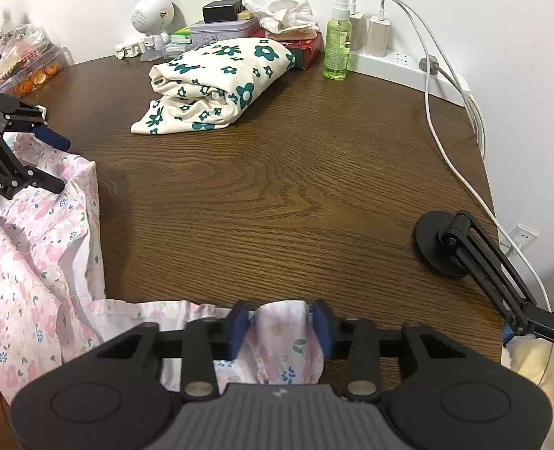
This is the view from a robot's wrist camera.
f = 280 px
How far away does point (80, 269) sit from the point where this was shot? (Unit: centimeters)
16.7 centimeters
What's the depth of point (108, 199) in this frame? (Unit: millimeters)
227 millimeters
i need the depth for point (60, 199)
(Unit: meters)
0.214 meters
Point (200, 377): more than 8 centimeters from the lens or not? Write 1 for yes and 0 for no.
0
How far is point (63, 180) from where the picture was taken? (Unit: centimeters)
22.1 centimeters
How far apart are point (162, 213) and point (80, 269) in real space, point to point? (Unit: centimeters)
8.1 centimeters
